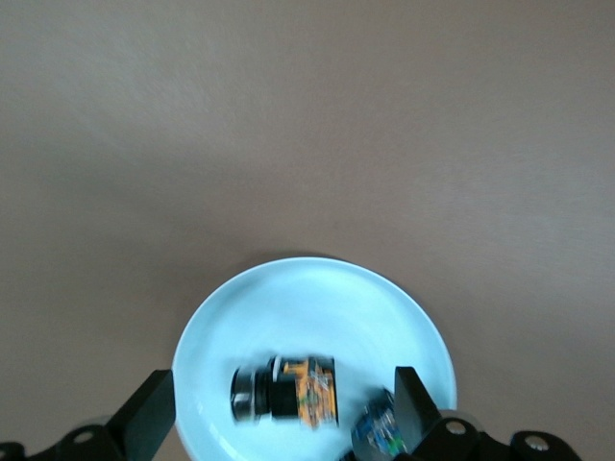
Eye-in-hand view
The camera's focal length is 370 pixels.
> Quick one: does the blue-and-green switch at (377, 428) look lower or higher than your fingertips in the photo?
lower
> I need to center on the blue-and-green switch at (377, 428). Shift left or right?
right
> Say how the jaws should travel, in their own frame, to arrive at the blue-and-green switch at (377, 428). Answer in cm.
right: 5.2 centimetres, down: 6.6 centimetres and forward: 6.4 centimetres
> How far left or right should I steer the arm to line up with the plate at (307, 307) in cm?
right: 0.8 centimetres
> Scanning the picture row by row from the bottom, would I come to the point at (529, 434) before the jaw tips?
yes
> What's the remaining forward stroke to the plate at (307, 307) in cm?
around 8.8 centimetres
